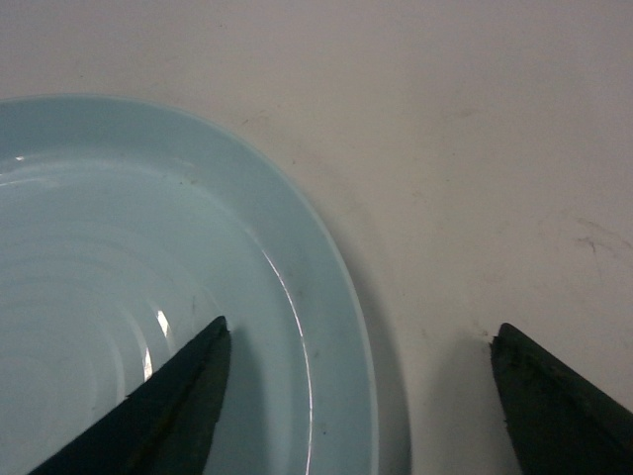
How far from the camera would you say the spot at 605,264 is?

Approx. 11.2 centimeters.

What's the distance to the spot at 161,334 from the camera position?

Approx. 10.4 centimeters.

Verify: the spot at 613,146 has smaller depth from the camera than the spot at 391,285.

No.

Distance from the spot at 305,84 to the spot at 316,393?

Approx. 10.6 centimeters.

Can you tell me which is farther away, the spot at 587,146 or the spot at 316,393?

The spot at 587,146.

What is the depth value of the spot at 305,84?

Approx. 14.3 centimeters.

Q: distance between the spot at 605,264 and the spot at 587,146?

Approx. 4.3 centimeters.

